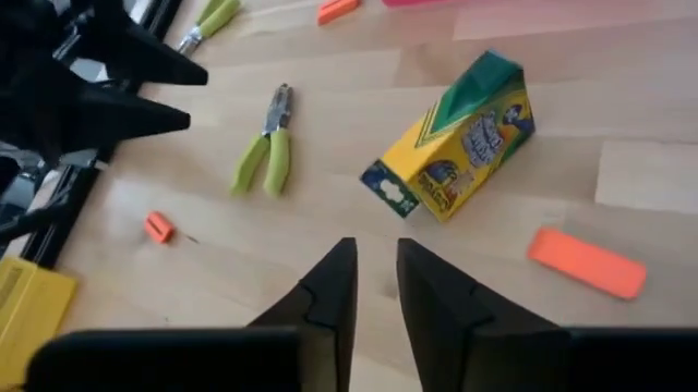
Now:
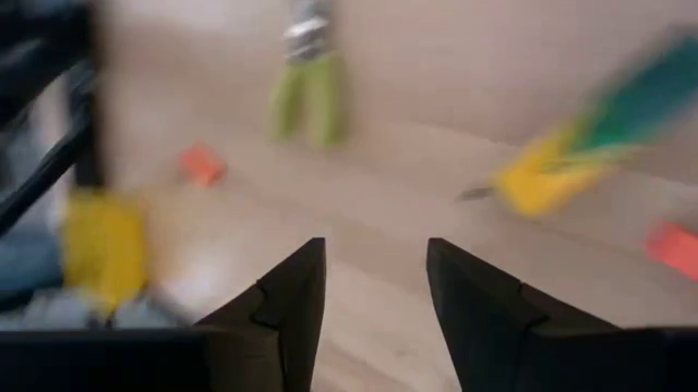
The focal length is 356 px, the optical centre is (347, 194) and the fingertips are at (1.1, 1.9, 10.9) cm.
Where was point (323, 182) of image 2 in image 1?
[264, 234]
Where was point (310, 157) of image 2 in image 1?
[257, 213]
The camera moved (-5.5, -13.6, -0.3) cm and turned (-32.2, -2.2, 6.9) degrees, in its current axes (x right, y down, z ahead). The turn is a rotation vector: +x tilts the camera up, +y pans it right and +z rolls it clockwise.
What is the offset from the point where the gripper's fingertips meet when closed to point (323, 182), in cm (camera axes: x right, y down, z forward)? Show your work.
Same point in image 1: (264, 234)
Lens distortion: small
Corrected for the turn = (264, 234) rotated by (32.2, 2.2, -6.9) degrees = (264, 34)
Parallax in y = 34 − 182 = -148 px
Pixels from centre = 34 − 194 = -160 px
Depth = (focal length × move down − pixels from centre × move ahead) / parallax = (356 × (-13.6) − (-160) × (-0.3)) / (-148) = (-4841.6 − 48) / (-148) = -4889.6 / (-148) = 33.0 cm
Right of the camera = (x − centre x) × depth / focal length = (323 − 347) × 33.0 / 356 = -2.2 cm
Down from the camera = (y − centre y) × depth / focal length = (182 − 194) × 33.0 / 356 = -1.1 cm
From the fingertips = (right, down, depth) − fingertips = (-2.2, -1.1, 33.0) − (1.1, 1.9, 10.9) = (-3.3, -3.0, 22.1) cm
Between the fingers? no
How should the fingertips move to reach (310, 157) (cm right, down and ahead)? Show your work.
Same point in image 1: (257, 213)
Lens distortion: small
Corrected for the turn = (257, 213) rotated by (32.2, 2.2, -6.9) degrees = (251, 9)
Parallax in y = 9 − 157 = -148 px
Pixels from centre = 9 − 194 = -185 px
Depth = (focal length × move down − pixels from centre × move ahead) / parallax = (356 × (-13.6) − (-185) × (-0.3)) / (-148) = (-4841.6 − 55.5) / (-148) = -4897.1 / (-148) = 33.1 cm
Right of the camera = (x − centre x) × depth / focal length = (310 − 347) × 33.1 / 356 = -3.4 cm
Down from the camera = (y − centre y) × depth / focal length = (157 − 194) × 33.1 / 356 = -3.4 cm
From the fingertips = (right, down, depth) − fingertips = (-3.4, -3.4, 33.1) − (1.1, 1.9, 10.9) = (-4.5, -5.3, 22.2) cm
Between the fingers? no
